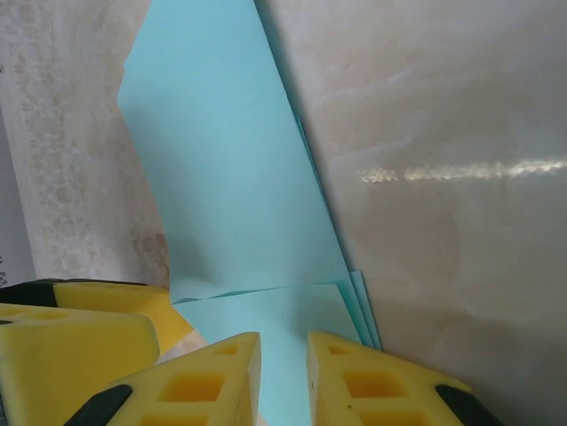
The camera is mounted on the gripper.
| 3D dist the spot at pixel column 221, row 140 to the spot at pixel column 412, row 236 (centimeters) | 6.9 |
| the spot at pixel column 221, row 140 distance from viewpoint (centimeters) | 11.3 |
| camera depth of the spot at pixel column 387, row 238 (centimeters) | 7.6 |
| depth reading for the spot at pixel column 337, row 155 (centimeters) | 8.2 |
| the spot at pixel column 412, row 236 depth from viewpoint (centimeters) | 7.2 |
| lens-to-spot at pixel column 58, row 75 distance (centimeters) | 24.0 |
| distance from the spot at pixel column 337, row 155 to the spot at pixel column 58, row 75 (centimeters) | 24.7 |
